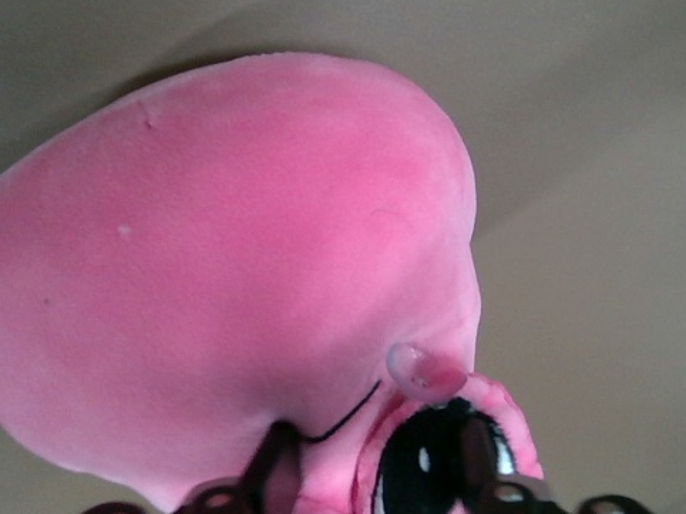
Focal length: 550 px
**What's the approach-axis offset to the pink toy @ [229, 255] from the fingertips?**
19 mm

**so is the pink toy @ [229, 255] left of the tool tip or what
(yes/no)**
yes

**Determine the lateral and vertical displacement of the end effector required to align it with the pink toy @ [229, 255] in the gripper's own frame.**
left 47 mm; up 54 mm

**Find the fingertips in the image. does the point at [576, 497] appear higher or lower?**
lower

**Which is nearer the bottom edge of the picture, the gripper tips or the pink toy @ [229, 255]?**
the gripper tips

